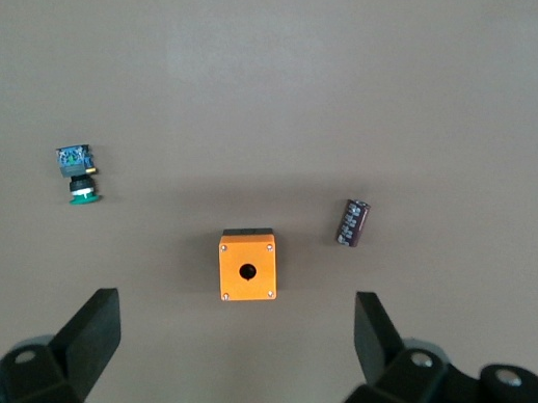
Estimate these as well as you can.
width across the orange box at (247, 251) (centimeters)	7.1
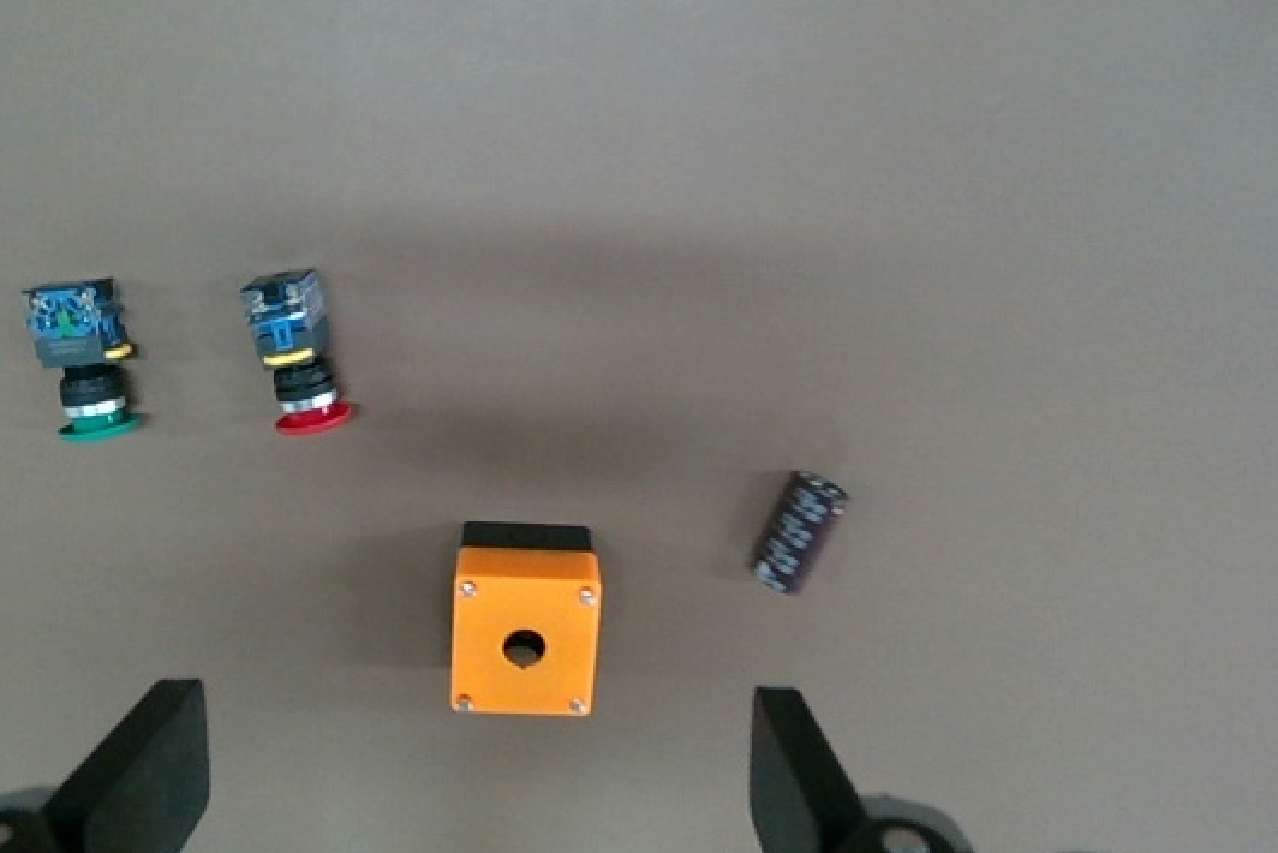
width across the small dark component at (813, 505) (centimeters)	3.1
